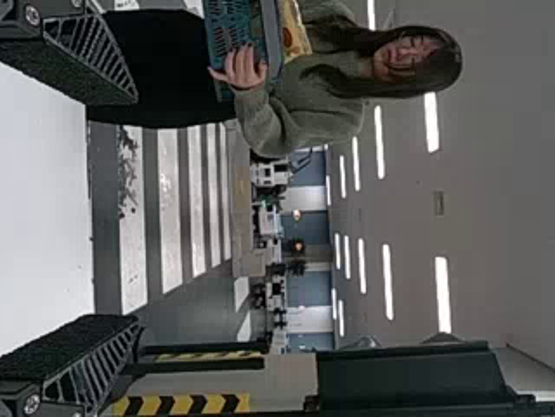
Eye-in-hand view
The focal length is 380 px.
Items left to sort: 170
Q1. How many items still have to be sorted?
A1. 170 items

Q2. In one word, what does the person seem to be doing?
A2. Carrying

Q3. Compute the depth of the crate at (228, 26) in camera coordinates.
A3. 81 cm

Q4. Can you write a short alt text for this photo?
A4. A sideways view of a person in a green sweater holding a basket in a large indoor space with ceiling lights.

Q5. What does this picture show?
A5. It shows a person with long dark hair carrying a teal basket with a yellow item in it, seen sideways past black gripper parts in a bright room.

